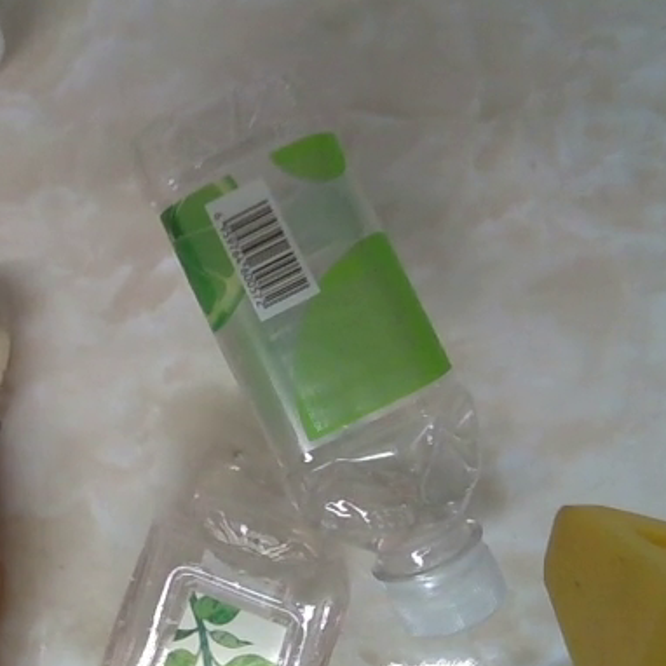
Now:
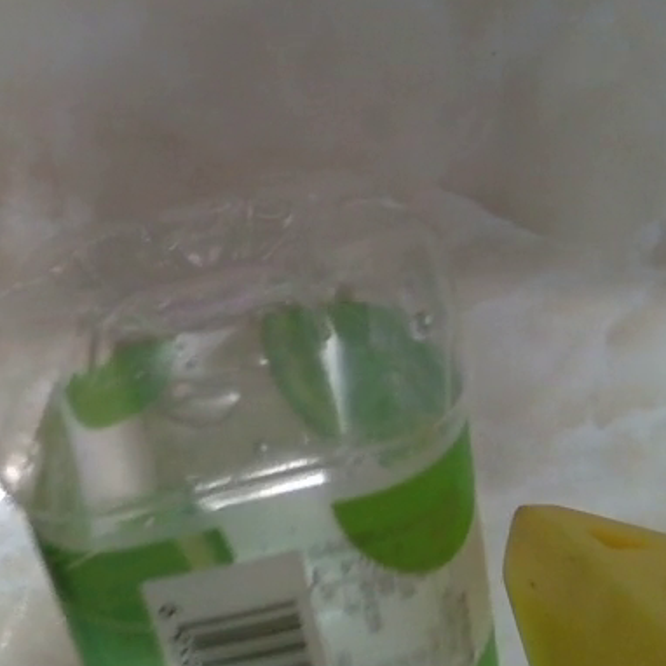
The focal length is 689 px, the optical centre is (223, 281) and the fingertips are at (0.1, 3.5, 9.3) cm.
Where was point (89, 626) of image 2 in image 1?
[189, 239]
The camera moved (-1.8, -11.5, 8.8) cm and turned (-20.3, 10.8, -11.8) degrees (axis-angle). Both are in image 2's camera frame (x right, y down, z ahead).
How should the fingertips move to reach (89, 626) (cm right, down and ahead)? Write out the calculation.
Same point in image 1: (189, 239)
Lens distortion: small
With the camera's turn undone = (189, 239) rotated by (20.3, -10.8, 11.8) degrees = (84, -48)
Parallax in y = -48 − 626 = -674 px
Pixels from centre = -48 − 281 = -329 px
Depth = (focal length × move down − pixels from centre × move ahead) ÷ parallax = (689 × (-11.5) − (-329) × 8.8) ÷ (-674) = (-7923.5 − (-2895.2)) ÷ (-674) = -5028.3 ÷ (-674) = 7.5 cm
Right of the camera = (x − centre x) × depth ÷ focal length = (89 − 223) × 7.5 ÷ 689 = -1.5 cm
Down from the camera = (y − centre y) × depth ÷ focal length = (626 − 281) × 7.5 ÷ 689 = 3.8 cm
From the fingertips = (right, down, depth) − fingertips = (-1.5, 3.8, 7.5) − (0.1, 3.5, 9.3) = (-1.6, 0.3, -1.8) cm
Between the fingers? yes
